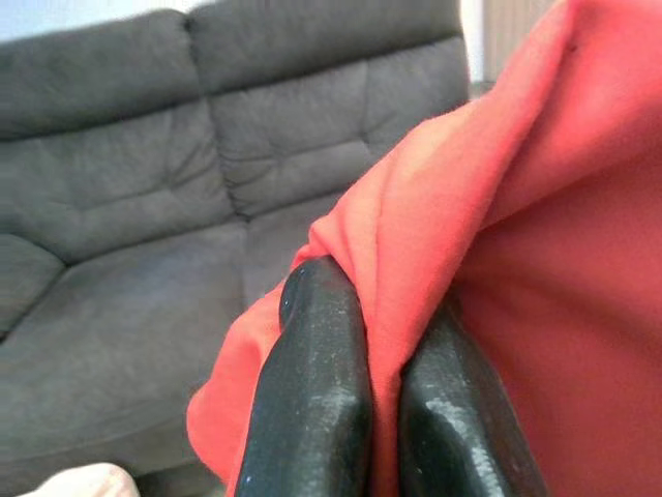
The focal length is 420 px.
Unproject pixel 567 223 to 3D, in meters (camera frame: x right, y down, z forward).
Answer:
(0.042, -0.004, 0.075)

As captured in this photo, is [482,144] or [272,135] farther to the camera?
[272,135]

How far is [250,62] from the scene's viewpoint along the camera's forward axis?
991 millimetres

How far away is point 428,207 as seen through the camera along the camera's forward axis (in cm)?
6.3

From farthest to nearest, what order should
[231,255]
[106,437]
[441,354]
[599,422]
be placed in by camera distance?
[231,255], [106,437], [599,422], [441,354]

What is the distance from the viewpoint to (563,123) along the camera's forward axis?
0.063 m

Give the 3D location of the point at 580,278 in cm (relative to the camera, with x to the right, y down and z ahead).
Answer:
(4.5, 0.6, 7.7)

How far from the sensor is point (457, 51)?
3.499 ft

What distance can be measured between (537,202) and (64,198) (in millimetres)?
1156

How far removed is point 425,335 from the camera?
6.3 centimetres

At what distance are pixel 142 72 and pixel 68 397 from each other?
0.707 m

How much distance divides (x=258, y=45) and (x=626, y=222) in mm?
1039

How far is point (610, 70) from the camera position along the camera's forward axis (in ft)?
0.201

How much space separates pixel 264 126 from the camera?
1.031 meters

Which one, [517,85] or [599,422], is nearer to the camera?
[517,85]

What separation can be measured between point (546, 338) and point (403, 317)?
0.136 ft

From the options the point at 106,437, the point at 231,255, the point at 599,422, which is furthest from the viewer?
the point at 231,255

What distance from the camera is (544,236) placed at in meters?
0.077

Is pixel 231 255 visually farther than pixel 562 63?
Yes

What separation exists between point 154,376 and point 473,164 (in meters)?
0.760

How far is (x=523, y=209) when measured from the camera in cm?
7.6

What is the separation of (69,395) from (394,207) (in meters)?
0.818

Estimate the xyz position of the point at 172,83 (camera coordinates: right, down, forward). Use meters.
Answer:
(-0.386, -0.387, 0.997)
